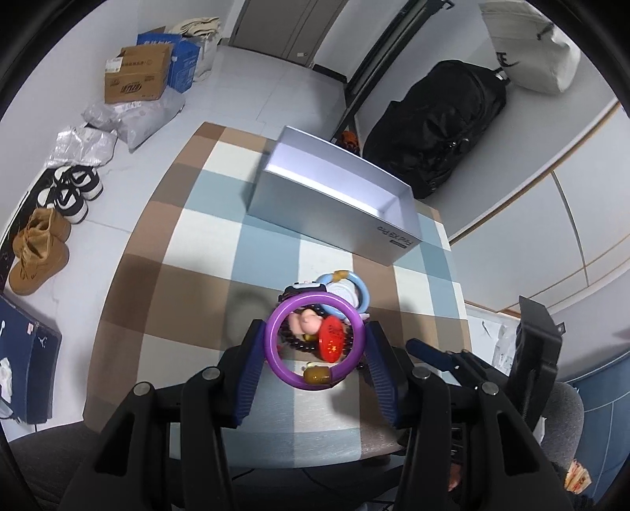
farther object (the point at (156, 368) | the point at (406, 193)):
The point at (406, 193).
deeper of the point at (379, 72) and the point at (176, 401):
The point at (379, 72).
camera range to the point at (240, 462):
13.4 centimeters.
the point at (252, 175) depth estimate:
27.0 centimeters.
the point at (314, 338) depth estimate:
20.0 centimeters.
distance between the point at (252, 175) and the point at (406, 193):
19.9 centimeters.
dist the point at (314, 338) to the point at (379, 72):
102.9 centimeters.
